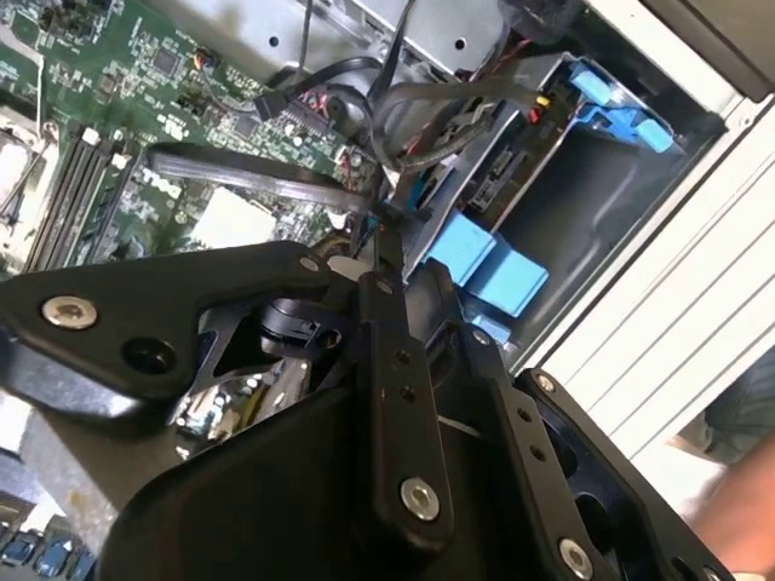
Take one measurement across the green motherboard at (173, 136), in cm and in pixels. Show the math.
Actual span ≈ 18.9 cm
Edges: (38, 136), (338, 136)
Span in the image = 338 - 38 = 300 px
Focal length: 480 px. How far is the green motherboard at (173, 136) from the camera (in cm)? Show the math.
Depth = focal length * actual span / span in the image = 480 * 18.9 / 300 = 30.2 cm
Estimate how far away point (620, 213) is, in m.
0.219
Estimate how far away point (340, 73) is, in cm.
29.4
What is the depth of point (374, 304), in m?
0.106
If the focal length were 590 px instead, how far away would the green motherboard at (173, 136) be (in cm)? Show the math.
Depth = focal length * actual span / span in the image = 590 * 18.9 / 300 = 37.2 cm
